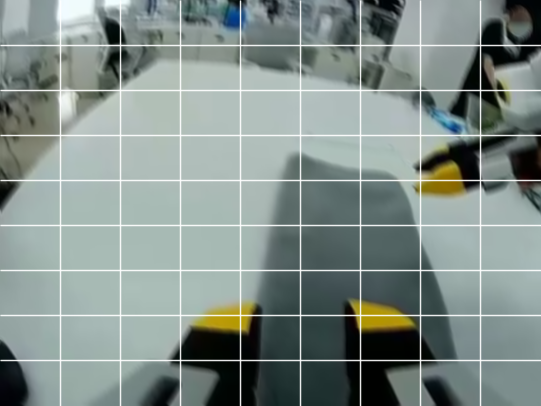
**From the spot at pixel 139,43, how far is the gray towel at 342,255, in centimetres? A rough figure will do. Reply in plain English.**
The estimated distance from the gray towel at 342,255 to the spot at pixel 139,43 is 260 cm.

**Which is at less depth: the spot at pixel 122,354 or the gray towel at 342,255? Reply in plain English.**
Looking at the spot at pixel 122,354 and the gray towel at 342,255, the camera sits closer to the spot at pixel 122,354.

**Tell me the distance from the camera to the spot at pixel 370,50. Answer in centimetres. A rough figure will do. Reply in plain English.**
The distance between the lens and the spot at pixel 370,50 is 294 cm.

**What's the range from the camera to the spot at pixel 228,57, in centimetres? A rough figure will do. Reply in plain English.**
The estimated depth of the spot at pixel 228,57 from the camera is 238 cm.

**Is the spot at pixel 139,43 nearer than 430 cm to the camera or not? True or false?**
True.

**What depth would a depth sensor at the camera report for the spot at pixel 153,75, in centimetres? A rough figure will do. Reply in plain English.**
From the viewpoint of this photo, the spot at pixel 153,75 is 72 cm away.

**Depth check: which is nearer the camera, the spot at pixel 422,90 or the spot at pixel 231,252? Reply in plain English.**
Comparing the spot at pixel 422,90 and the spot at pixel 231,252, the smaller distance from the camera belongs to the spot at pixel 231,252.

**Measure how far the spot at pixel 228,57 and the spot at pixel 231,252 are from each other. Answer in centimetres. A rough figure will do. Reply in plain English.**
The spot at pixel 228,57 and the spot at pixel 231,252 are 262 cm apart.

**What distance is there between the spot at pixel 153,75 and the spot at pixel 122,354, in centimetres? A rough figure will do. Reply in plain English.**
A straight line from the spot at pixel 153,75 to the spot at pixel 122,354 would be 79 cm long.

